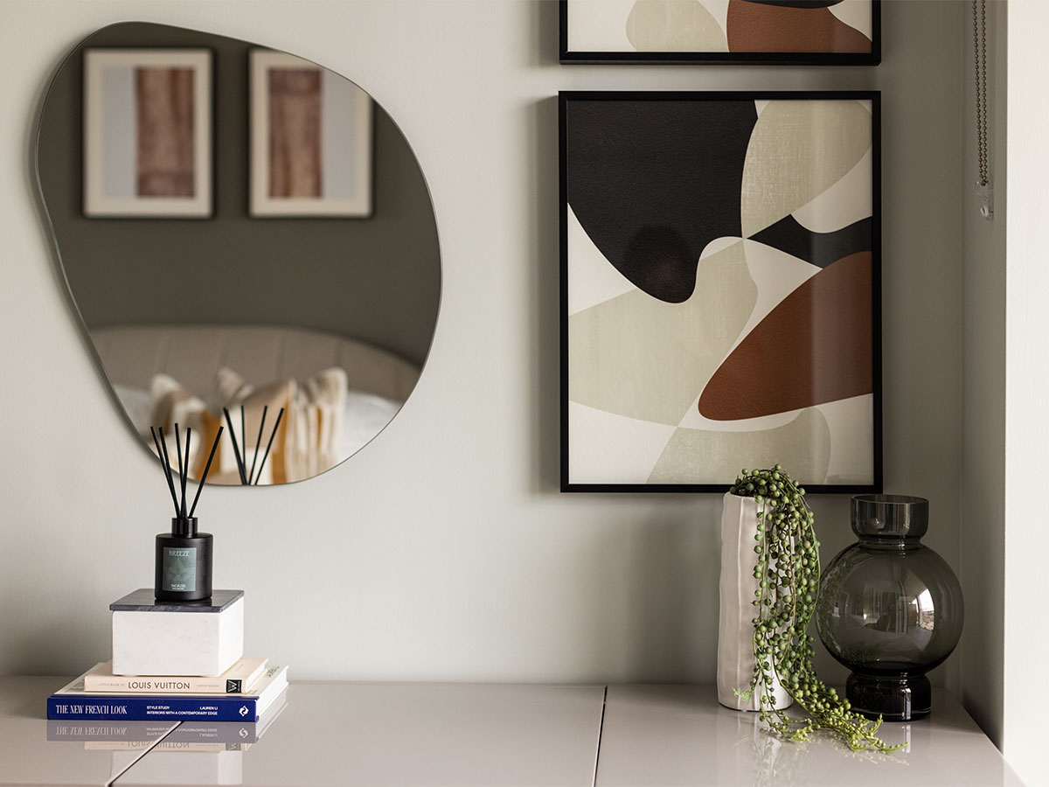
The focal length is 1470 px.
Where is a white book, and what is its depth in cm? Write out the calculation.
Pixel: (177, 684)
Edge pixels: (84, 684), (260, 676)
Apparent size = √((260 - 84)² + (684 - 676)²) = 176 px
Real size ≈ 19.9 cm
Depth = focal length × real size / apparent size = 1470 × 19.9 / 176 = 166.2 cm
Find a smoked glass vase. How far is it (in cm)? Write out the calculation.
Pixel: (890, 608)
Edge pixels: (887, 494), (892, 719)
Apparent size = √((892 - 887)² + (719 - 494)²) = 225 px
Real size ≈ 25.4 cm
Depth = focal length × real size / apparent size = 1470 × 25.4 / 225 = 165.9 cm
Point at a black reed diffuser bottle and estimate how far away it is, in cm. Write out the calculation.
Pixel: (184, 533)
Edge pixels: (177, 424), (184, 600)
Apparent size = √((184 - 177)² + (600 - 424)²) = 176 px
Real size ≈ 20.3 cm
Depth = focal length × real size / apparent size = 1470 × 20.3 / 176 = 169.6 cm
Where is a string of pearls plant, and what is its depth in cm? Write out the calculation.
Pixel: (792, 616)
Edge pixels: (762, 471), (815, 729)
Apparent size = √((815 - 762)² + (729 - 471)²) = 263 px
Real size ≈ 29.7 cm
Depth = focal length × real size / apparent size = 1470 × 29.7 / 263 = 166.0 cm
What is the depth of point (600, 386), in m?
1.795
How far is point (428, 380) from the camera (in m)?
1.824
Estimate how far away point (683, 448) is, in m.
1.793
